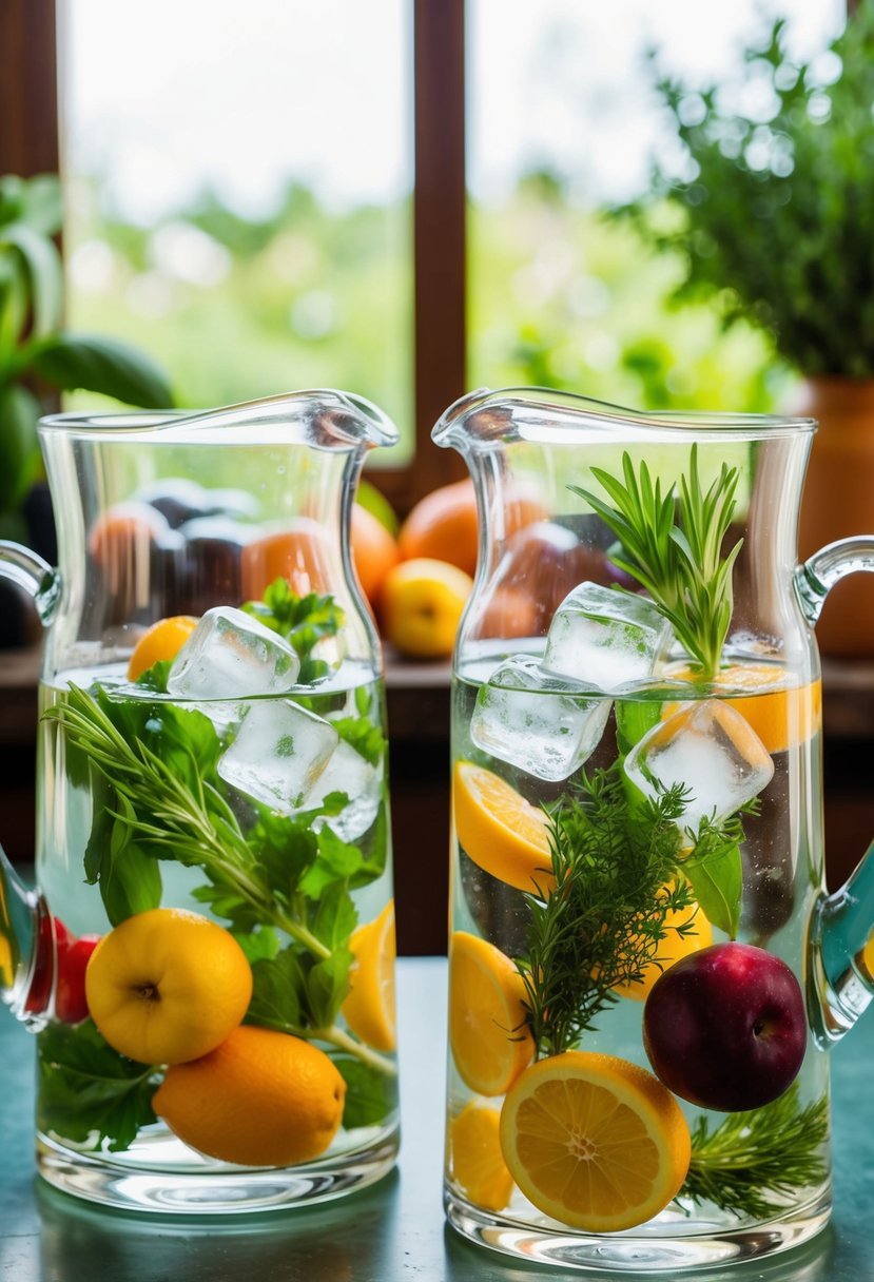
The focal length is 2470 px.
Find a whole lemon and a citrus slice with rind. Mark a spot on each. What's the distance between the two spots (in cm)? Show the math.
Whole lemon: pixel (254, 1099), depth ≈ 88.0 cm
Citrus slice with rind: pixel (595, 1140), depth ≈ 83.8 cm
Gap across the image ≈ 11.9 cm
Depth gap = 88.0 - 83.8 = 4.2 cm
Straight-line distance = √(gap across the image² + depth gap²) = √(11.9² + 4.2²) = 12.6 cm
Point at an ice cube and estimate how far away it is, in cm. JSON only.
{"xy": [702, 760], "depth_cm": 84.3}
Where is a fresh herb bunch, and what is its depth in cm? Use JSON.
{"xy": [612, 901], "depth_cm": 84.2}
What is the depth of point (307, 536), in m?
0.938
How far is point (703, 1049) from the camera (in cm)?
82.7
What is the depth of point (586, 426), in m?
0.868
